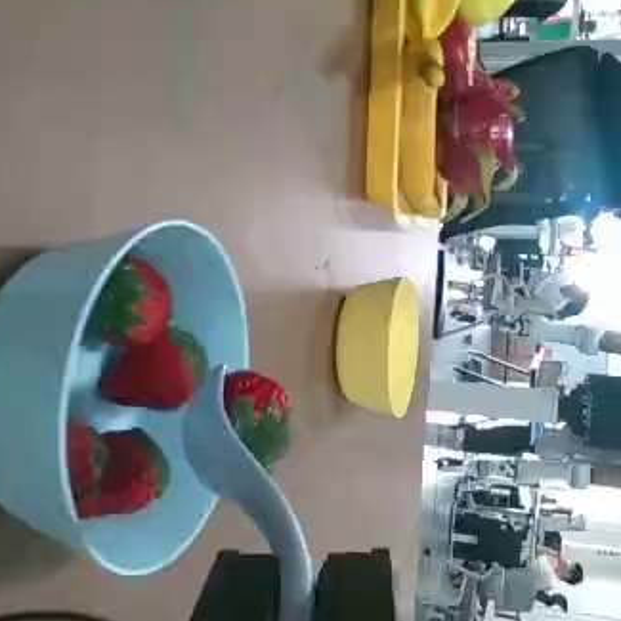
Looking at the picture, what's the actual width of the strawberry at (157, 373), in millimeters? around 25 mm
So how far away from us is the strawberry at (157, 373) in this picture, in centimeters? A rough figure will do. around 26 cm
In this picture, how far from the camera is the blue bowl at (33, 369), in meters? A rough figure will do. around 0.20 m
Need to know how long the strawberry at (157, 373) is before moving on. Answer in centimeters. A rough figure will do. around 4 cm
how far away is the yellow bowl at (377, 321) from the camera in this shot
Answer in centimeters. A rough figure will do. around 57 cm
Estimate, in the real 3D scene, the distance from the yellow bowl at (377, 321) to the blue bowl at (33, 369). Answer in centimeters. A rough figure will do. around 38 cm
